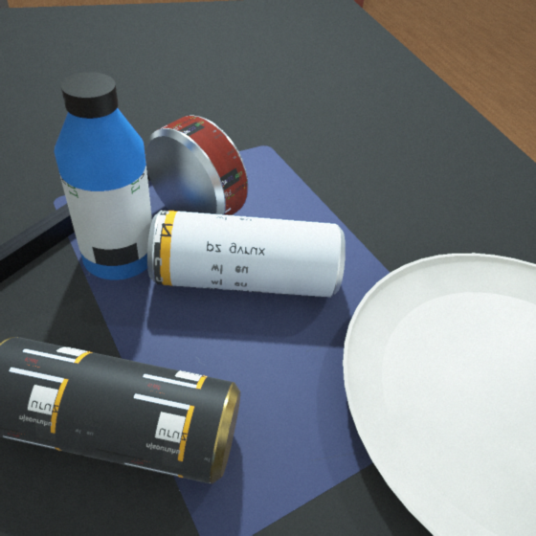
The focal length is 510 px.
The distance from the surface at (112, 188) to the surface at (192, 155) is 7 cm.
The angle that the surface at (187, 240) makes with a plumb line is 59°.
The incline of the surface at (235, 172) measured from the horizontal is 63°.
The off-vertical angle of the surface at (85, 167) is 27°.
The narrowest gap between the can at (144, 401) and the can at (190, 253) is 7 cm.
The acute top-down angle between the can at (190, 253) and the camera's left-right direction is 1°.
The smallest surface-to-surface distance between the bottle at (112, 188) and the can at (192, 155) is 3 cm.
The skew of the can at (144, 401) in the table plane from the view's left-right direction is 10°.
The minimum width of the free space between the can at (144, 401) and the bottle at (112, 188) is 8 cm.
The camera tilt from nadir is 43°.
